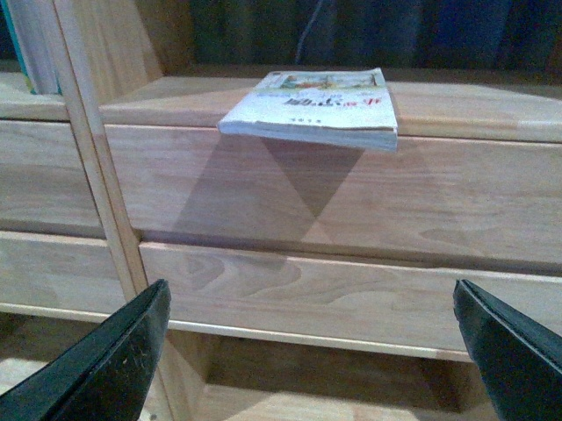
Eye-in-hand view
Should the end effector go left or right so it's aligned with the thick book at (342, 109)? Easy: right.
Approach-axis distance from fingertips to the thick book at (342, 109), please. Looks like 23.1 cm.
